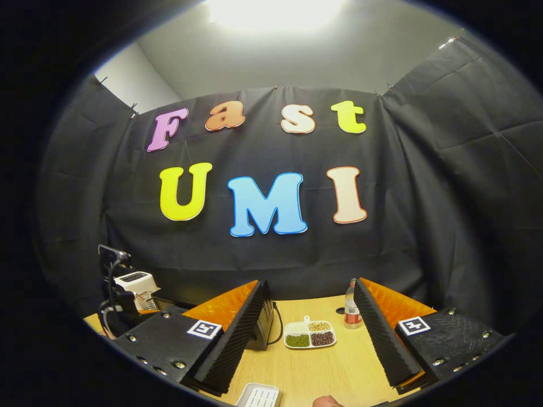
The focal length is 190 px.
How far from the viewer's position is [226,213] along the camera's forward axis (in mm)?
873

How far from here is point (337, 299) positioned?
25.62 inches

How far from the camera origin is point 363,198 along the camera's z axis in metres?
0.844

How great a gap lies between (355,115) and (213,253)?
1211mm

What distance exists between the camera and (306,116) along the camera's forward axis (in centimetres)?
94.1

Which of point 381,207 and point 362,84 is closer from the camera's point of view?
point 381,207

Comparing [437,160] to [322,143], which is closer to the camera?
[437,160]

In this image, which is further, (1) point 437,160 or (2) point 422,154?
(2) point 422,154

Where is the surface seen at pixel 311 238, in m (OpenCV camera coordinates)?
(0.188, 0.191, 0.828)

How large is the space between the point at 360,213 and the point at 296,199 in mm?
330

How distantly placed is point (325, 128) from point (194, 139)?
76.5 cm

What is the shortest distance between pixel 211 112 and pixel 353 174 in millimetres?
953

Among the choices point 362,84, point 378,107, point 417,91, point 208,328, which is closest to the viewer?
point 208,328

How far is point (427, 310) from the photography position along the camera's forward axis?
0.060 meters

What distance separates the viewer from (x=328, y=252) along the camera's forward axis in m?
0.802

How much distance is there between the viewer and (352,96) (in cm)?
95.1

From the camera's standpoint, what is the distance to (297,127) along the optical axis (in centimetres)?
93.1

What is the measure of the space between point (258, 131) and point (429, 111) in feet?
3.029

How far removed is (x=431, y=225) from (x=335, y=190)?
1.695 ft

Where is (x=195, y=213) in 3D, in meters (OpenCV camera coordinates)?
(-0.390, 0.055, 0.873)

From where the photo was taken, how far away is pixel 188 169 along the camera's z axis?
0.910 m

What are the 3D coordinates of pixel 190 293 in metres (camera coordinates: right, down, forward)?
(-0.465, 0.531, 0.798)

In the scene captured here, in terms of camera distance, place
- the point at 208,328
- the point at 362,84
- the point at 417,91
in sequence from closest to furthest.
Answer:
the point at 208,328
the point at 417,91
the point at 362,84
